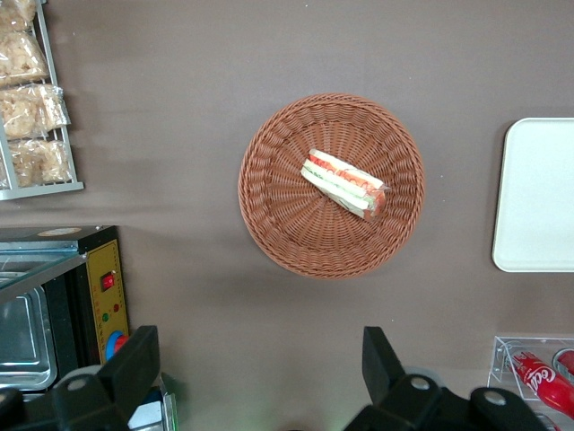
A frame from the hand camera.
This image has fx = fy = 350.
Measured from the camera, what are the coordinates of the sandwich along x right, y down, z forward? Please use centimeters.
[8.6, -5.6, 53.1]

